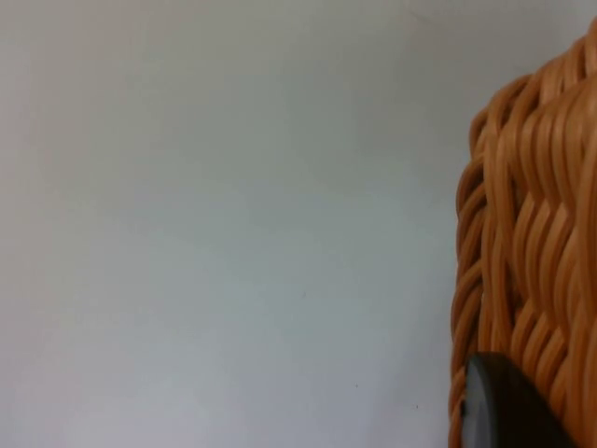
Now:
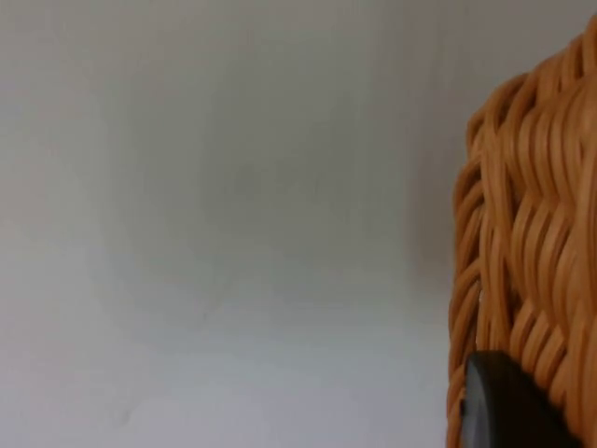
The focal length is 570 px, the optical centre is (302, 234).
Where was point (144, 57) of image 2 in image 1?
[359, 118]
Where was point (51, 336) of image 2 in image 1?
[274, 250]
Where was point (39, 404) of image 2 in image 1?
[256, 286]
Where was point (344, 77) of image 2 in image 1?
[451, 159]
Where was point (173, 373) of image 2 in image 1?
[323, 297]
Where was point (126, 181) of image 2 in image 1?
[332, 179]
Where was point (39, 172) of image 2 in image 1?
[296, 160]
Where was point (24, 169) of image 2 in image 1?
[290, 156]
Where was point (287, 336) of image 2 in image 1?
[385, 299]
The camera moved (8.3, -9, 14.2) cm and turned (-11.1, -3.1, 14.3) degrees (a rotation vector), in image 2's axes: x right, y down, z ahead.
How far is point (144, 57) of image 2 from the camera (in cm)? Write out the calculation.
Match in image 1: (359, 118)
Lens distortion: small
Without the rotation = (359, 118) rotated by (11.1, 3.1, -14.3) degrees = (348, -19)
Disparity in x = 348 - 144 = 204 px
Pixels from centre = 348 - 302 = 46 px
Depth = (focal length * move right - pixels from centre * move ahead) / disparity = (570 * 8.3 - 46 * 14.2) / 204 = (4731 - 653.2) / 204 = 4077.8 / 204 = 20.0 cm
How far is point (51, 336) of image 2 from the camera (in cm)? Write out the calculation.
Match in image 1: (274, 250)
Lens distortion: small
Without the rotation = (274, 250) rotated by (11.1, 3.1, -14.3) degrees = (295, 143)
Disparity in x = 295 - 51 = 244 px
Pixels from centre = 295 - 302 = -7 px
Depth = (focal length * move right - pixels from centre * move ahead) / disparity = (570 * 8.3 - (-7) * 14.2) / 244 = (4731 - (-99.4)) / 244 = 4830.4 / 244 = 19.8 cm
